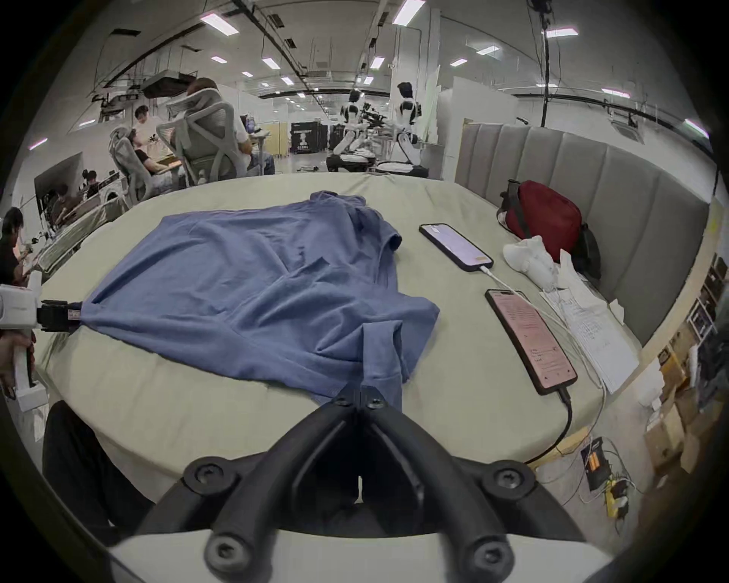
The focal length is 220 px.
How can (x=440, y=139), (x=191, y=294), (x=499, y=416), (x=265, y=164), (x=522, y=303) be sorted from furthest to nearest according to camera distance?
(x=440, y=139), (x=265, y=164), (x=522, y=303), (x=191, y=294), (x=499, y=416)

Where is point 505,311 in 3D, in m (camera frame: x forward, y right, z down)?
(0.244, 0.183, 0.025)

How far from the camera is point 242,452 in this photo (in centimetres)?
10.9

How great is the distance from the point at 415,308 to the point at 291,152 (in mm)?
7574

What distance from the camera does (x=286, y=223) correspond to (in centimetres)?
38.8

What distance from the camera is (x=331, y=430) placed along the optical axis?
0.07m

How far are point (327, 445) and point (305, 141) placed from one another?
7.62 meters

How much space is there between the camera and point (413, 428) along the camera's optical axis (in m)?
0.07

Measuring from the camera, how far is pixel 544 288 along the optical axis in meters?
0.30

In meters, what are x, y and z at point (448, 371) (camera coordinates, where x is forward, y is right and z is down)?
(0.183, 0.078, 0.074)

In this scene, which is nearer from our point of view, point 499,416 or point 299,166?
point 499,416

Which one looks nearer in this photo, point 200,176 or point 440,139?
point 200,176

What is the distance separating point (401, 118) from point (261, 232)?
274.9cm

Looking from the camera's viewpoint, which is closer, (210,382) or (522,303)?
(210,382)

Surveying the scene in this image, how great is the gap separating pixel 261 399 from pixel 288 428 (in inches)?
1.38

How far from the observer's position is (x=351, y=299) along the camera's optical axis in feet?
0.70

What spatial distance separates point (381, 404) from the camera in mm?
85

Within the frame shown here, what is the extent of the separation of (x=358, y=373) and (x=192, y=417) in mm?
147

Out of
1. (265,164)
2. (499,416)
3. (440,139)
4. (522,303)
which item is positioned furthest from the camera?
(440,139)

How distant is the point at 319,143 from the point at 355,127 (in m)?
3.82

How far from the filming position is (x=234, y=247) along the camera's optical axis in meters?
0.31

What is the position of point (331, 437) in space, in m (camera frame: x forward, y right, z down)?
(0.067, -0.012, 0.053)

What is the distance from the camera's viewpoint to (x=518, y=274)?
33.4 cm
